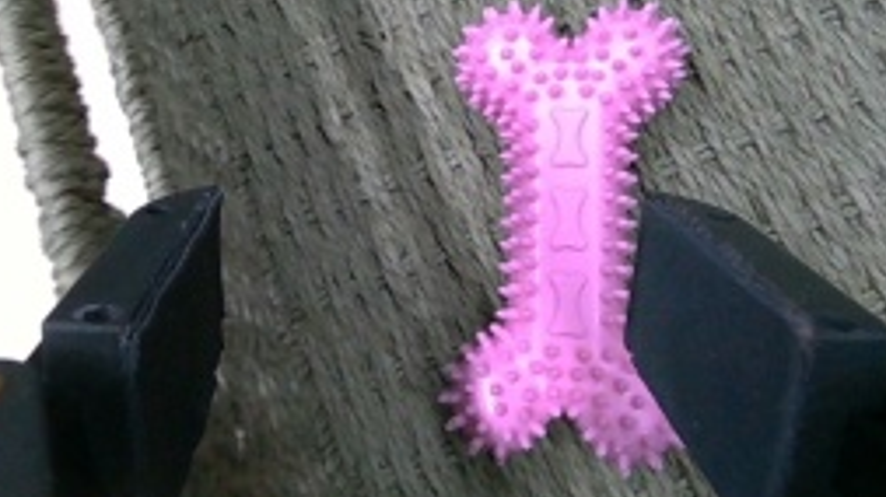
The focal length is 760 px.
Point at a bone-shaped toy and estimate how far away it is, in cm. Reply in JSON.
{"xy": [569, 92], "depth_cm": 18.9}
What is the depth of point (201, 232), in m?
0.090
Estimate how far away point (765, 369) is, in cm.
7.2
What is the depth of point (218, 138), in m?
0.222
